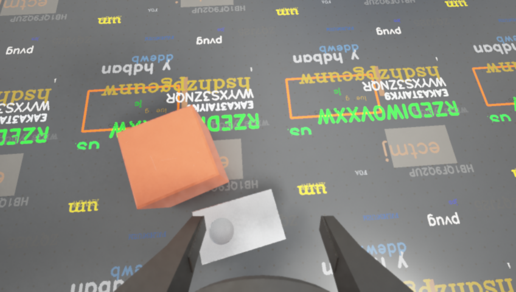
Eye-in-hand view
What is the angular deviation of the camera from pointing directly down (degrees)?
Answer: approx. 15 degrees
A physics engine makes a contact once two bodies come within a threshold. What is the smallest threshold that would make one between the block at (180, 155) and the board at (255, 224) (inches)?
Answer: approx. 0.4 inches
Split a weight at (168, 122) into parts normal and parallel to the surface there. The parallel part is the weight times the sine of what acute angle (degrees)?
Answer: approx. 0 degrees
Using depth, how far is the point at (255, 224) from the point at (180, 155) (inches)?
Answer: approx. 3.2 inches
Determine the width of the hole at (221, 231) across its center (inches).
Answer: approx. 0.8 inches
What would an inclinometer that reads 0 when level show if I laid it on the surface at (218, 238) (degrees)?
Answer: approx. 1 degree
